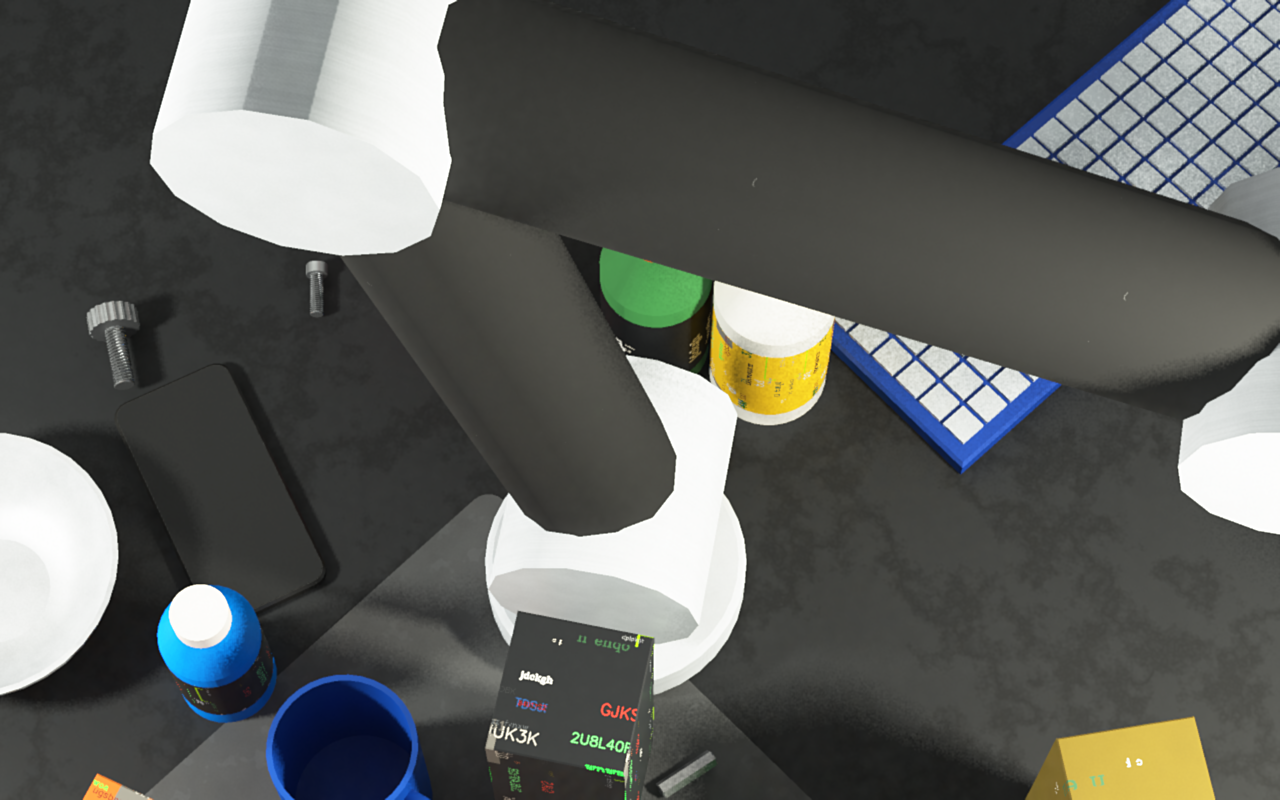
| the point at [230, 656] range from camera | 1.41 meters |
| the box located at [572, 713] depth value | 1.30 meters |
| the bolt located at [316, 285] depth value | 1.58 meters |
| the point at [1222, 126] distance to camera | 1.61 meters |
